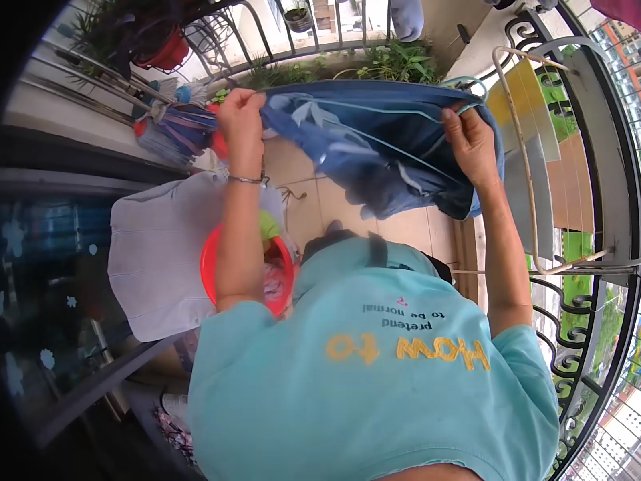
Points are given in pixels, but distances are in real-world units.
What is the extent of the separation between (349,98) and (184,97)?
992mm

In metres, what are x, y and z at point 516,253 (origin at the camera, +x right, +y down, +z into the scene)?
(0.288, 0.018, 0.280)

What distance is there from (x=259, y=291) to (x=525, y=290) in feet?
1.365

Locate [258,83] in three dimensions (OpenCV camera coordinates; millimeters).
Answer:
(-355, -807, 1072)

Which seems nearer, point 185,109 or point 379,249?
point 379,249

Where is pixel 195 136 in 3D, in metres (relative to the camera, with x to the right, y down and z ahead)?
(-0.544, -0.434, 0.886)

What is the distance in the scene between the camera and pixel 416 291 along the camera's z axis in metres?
0.296

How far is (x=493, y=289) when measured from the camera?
291 mm

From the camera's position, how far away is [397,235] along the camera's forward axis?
4.575ft

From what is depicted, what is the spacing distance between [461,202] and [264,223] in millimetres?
511

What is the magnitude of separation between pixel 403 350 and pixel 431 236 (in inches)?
52.19

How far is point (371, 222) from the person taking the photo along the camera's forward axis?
143.5 centimetres

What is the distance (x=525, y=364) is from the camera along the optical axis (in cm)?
17.1

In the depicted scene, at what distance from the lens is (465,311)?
9.67 inches

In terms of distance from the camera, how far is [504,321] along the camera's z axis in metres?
0.282

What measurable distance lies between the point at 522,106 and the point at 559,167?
5.88 inches

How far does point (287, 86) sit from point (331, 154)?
133 mm

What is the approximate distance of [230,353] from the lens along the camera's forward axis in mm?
216

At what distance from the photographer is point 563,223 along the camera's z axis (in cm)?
31.8
